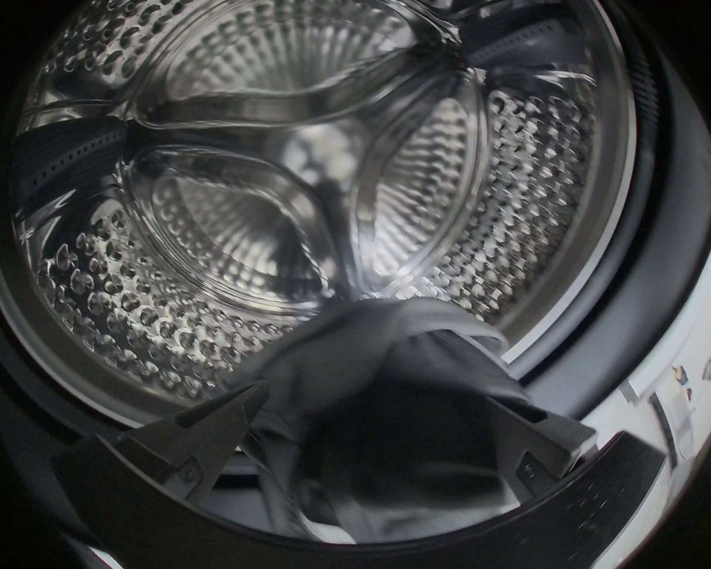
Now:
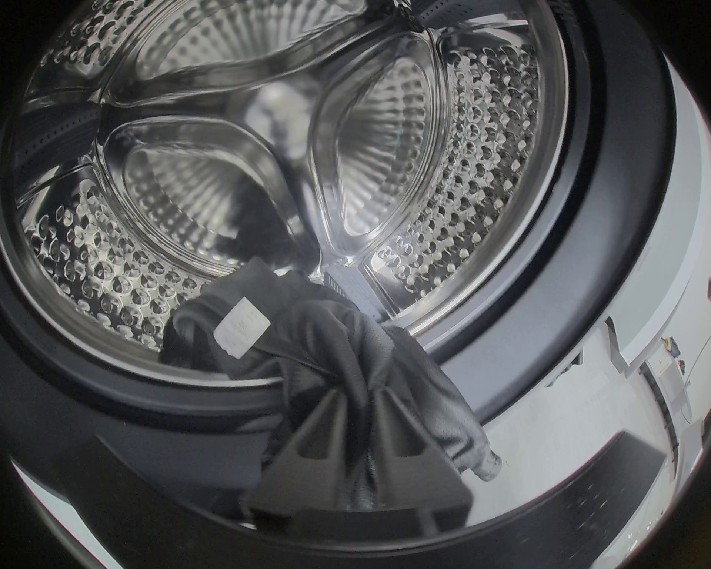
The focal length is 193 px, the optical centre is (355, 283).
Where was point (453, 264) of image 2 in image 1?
[481, 314]
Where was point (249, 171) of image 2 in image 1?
[285, 211]
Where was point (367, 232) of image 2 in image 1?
[395, 270]
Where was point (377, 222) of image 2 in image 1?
[408, 263]
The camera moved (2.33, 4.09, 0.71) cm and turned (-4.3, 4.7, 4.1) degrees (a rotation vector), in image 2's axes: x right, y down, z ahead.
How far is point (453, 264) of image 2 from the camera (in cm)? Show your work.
Match in image 1: (481, 314)
Lens distortion: too large to triangulate
Depth by eye: about 23.4 cm
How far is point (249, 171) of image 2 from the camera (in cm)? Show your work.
Match in image 1: (285, 211)
Lens distortion: too large to triangulate
Depth by eye: about 20.9 cm
